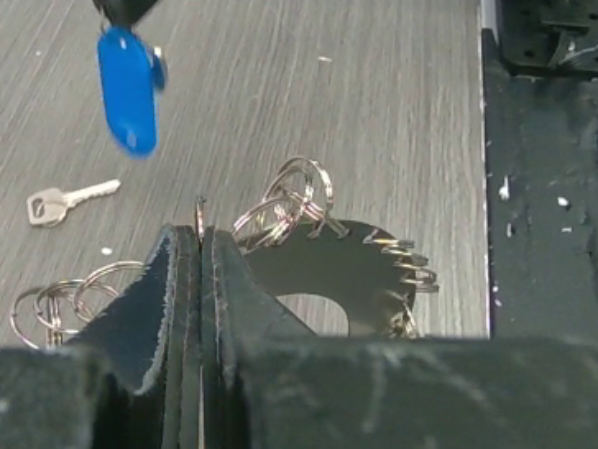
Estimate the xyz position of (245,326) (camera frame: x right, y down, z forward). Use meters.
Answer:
(-0.007, 0.014, 0.089)

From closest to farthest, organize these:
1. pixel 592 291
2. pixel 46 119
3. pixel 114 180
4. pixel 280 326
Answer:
pixel 280 326 → pixel 592 291 → pixel 114 180 → pixel 46 119

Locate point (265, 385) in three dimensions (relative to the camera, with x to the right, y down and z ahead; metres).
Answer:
(-0.002, 0.008, 0.035)

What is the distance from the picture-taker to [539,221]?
1.126 feet

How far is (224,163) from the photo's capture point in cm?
36.0

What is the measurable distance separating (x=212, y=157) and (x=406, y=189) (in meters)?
0.108

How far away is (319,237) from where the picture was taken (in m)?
0.334

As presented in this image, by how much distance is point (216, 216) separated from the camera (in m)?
0.341

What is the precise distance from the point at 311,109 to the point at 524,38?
0.461ft

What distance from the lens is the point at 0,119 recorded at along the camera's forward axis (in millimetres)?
376

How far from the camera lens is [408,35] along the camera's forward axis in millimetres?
422

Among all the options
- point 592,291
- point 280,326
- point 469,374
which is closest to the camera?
point 469,374

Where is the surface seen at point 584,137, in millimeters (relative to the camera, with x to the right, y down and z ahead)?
(156, -49, 374)

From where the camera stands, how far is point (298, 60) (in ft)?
1.336

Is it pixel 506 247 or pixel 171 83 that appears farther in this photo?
pixel 171 83

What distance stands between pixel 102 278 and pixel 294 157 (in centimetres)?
12.5

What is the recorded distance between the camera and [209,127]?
14.76 inches

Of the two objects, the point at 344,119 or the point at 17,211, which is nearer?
the point at 17,211

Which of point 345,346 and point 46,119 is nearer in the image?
point 345,346

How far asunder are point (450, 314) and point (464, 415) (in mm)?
287

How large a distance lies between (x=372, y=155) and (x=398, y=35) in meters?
0.105

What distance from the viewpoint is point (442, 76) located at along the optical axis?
401 mm

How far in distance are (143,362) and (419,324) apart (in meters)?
0.248
